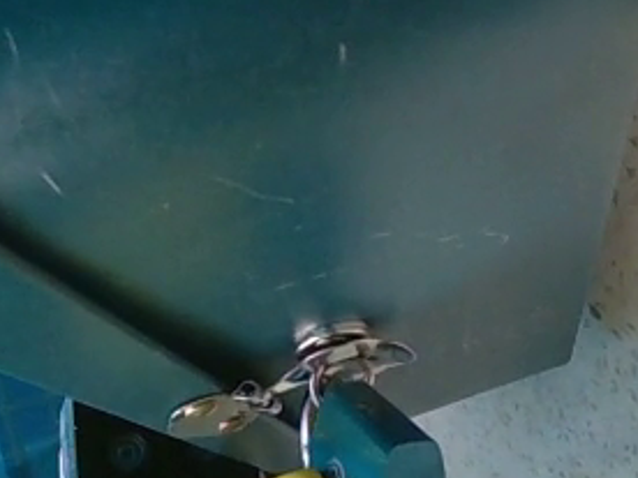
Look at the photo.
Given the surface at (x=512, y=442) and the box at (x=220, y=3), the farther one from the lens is the surface at (x=512, y=442).
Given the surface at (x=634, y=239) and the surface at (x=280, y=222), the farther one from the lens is the surface at (x=634, y=239).
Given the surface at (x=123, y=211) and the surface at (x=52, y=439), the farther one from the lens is the surface at (x=52, y=439).
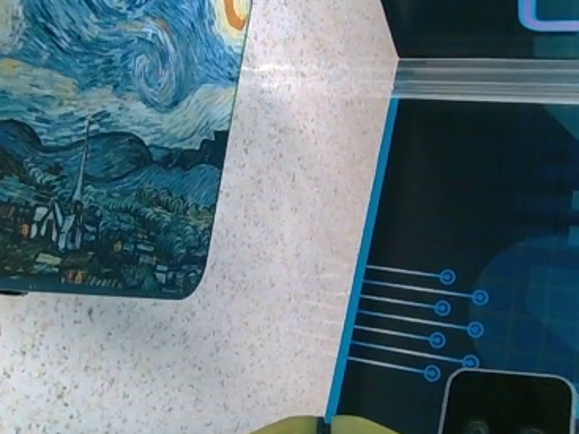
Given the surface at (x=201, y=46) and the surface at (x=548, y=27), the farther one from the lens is the surface at (x=548, y=27).
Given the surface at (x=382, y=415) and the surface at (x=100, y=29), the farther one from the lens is the surface at (x=382, y=415).
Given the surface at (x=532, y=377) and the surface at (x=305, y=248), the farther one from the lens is the surface at (x=305, y=248).
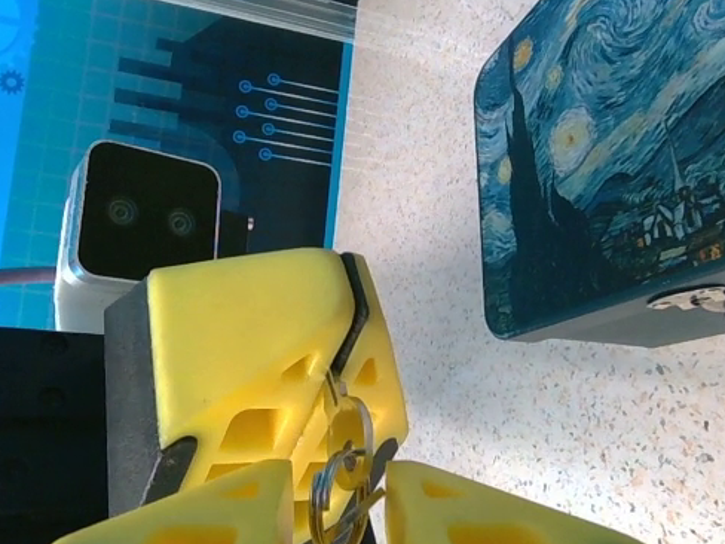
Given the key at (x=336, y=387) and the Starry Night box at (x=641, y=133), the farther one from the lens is the Starry Night box.
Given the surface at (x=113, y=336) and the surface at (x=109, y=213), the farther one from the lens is the surface at (x=109, y=213).
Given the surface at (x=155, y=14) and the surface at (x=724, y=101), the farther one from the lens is the surface at (x=155, y=14).
